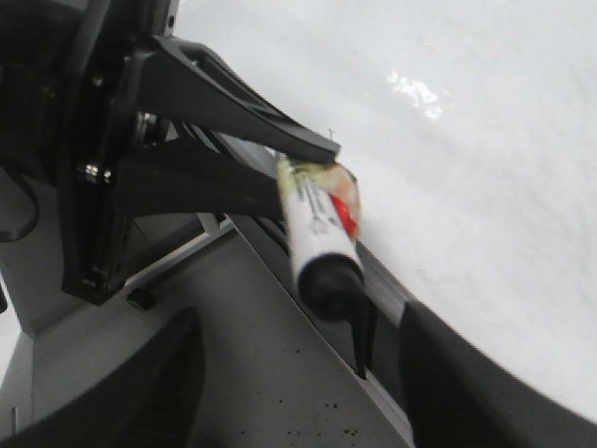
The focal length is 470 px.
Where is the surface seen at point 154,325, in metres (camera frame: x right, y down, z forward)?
(-0.399, 0.280, 1.321)

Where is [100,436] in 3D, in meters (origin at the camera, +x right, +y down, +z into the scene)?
(-0.027, 0.028, 0.065)

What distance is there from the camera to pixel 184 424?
0.323 ft

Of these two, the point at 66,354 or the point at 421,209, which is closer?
the point at 421,209

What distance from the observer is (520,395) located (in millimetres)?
74

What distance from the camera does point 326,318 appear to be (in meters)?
0.121

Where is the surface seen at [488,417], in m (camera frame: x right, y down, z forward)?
(0.027, 0.028, 0.068)

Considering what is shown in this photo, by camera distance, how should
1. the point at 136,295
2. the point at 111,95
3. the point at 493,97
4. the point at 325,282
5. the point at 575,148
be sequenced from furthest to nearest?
1. the point at 136,295
2. the point at 493,97
3. the point at 575,148
4. the point at 111,95
5. the point at 325,282

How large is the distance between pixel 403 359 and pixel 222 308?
119.6cm

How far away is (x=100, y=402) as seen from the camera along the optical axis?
0.243 feet

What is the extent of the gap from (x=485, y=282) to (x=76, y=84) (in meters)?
0.200

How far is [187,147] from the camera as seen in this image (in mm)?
181

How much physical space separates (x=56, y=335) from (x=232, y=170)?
1405 mm

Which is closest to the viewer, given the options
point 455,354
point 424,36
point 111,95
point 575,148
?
point 455,354

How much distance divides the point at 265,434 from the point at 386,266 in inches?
38.38

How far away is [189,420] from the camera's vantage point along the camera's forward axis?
0.338 ft

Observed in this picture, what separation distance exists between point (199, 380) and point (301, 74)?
25.4 centimetres

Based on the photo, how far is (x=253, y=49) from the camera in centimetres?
35.5

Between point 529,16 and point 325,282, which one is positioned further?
point 529,16

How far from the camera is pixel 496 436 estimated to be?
65 mm

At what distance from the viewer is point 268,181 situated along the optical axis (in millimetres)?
182

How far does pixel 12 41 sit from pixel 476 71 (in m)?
0.203

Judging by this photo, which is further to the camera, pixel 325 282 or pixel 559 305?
pixel 559 305
